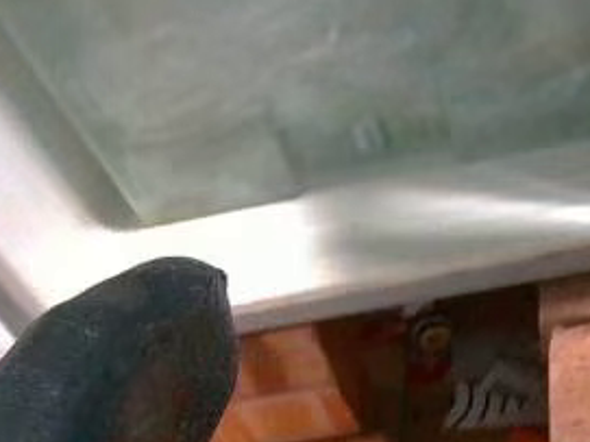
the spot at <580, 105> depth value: 53.4 centimeters
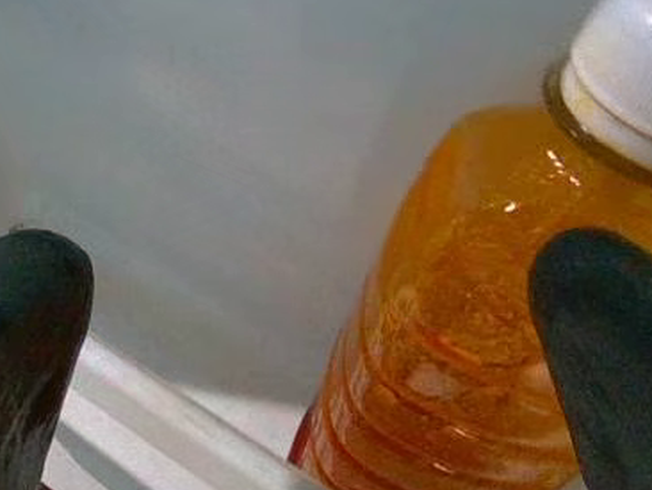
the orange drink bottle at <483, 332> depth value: 12.4 centimeters
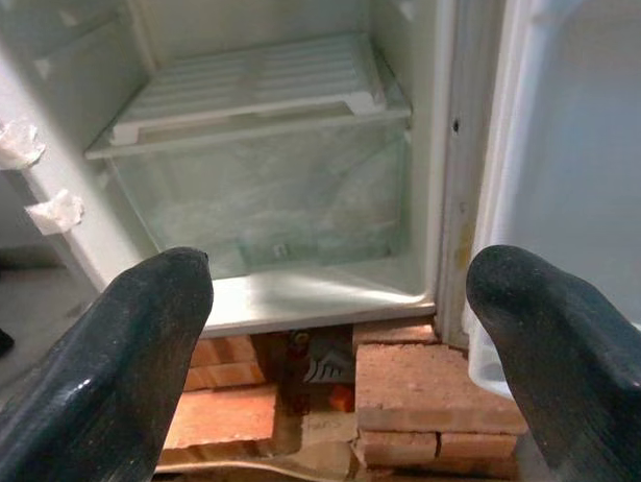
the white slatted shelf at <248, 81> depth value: 53.5 centimeters
